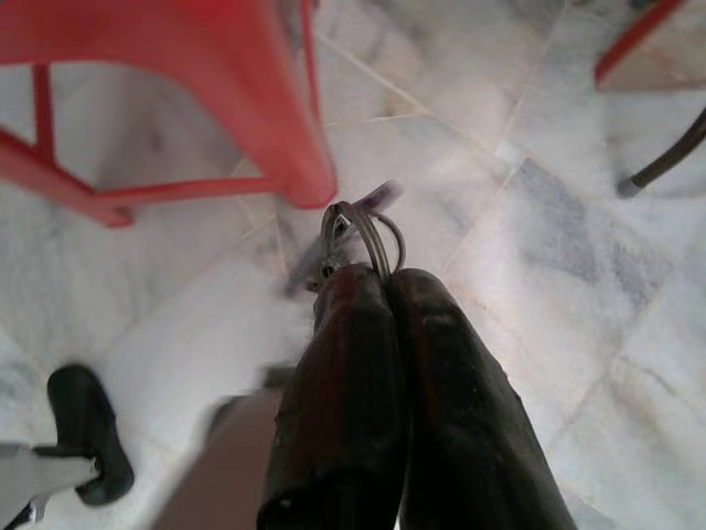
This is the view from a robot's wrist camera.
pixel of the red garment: red garment not found
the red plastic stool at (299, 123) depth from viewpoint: 38 centimeters
